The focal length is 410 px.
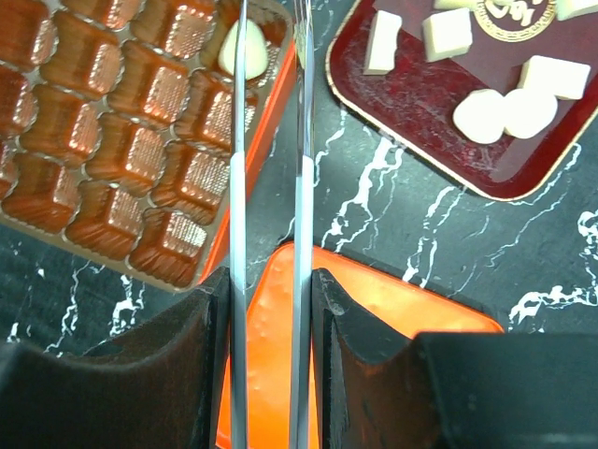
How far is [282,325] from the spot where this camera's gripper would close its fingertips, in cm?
17.5

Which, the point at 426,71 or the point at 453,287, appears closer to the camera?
the point at 426,71

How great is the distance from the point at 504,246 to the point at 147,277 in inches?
9.83

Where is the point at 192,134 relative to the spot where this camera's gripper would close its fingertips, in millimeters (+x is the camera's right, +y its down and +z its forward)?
(-59, -78, 115)

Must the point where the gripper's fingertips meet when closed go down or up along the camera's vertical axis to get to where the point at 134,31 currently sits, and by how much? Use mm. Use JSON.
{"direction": "up", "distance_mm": 130}

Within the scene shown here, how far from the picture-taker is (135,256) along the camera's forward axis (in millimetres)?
256

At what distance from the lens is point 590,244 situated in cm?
29.4

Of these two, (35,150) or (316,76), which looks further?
(316,76)

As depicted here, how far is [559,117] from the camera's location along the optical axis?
276 mm

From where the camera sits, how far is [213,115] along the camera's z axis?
0.910 ft

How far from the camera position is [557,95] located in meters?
0.262

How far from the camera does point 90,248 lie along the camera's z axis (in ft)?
0.824

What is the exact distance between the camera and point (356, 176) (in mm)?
295

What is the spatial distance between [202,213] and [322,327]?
18.3cm

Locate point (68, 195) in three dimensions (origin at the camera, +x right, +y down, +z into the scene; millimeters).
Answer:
(-167, -21, 289)

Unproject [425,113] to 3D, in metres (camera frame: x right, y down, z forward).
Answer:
(0.088, -0.077, 0.283)

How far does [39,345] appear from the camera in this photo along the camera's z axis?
13.07 inches

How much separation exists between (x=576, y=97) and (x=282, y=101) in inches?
7.44

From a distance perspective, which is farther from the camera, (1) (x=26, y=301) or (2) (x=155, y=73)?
(1) (x=26, y=301)

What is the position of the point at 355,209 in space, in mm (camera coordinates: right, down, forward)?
(41, -11, 299)

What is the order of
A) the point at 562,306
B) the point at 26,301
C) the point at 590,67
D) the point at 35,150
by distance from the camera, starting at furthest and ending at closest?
the point at 26,301
the point at 562,306
the point at 590,67
the point at 35,150

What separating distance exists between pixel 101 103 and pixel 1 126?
0.319ft

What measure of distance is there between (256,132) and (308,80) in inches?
3.50

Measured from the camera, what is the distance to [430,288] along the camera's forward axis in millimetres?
306

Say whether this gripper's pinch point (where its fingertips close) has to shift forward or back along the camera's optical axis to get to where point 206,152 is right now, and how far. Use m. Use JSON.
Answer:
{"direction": "forward", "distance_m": 0.128}

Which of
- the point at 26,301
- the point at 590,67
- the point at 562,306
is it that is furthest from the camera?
the point at 26,301

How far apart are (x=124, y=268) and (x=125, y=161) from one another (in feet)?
0.263
